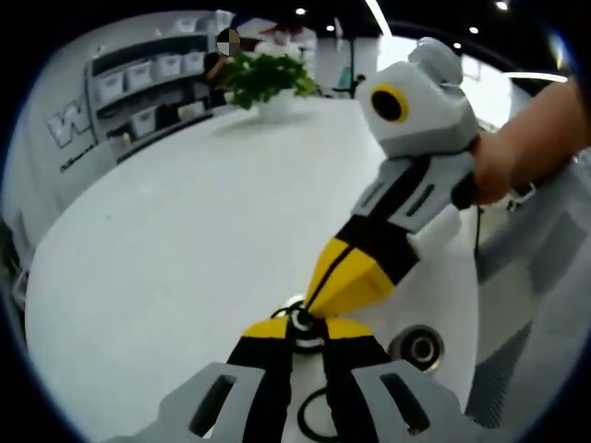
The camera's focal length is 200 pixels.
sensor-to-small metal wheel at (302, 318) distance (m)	0.12
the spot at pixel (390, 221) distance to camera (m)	0.10
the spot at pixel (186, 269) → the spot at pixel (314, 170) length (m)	0.25
